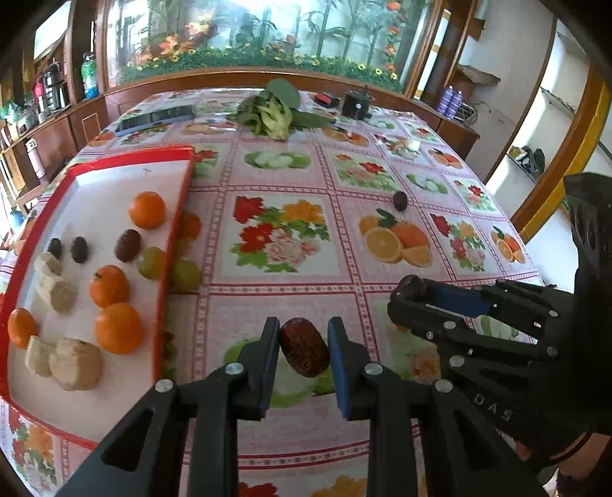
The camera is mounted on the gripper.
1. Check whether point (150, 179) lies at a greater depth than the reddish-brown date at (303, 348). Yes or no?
yes
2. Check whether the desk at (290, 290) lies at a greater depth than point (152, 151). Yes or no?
no
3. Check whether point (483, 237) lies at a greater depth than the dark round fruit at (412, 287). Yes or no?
yes
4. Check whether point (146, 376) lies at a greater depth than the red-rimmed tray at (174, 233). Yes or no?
no
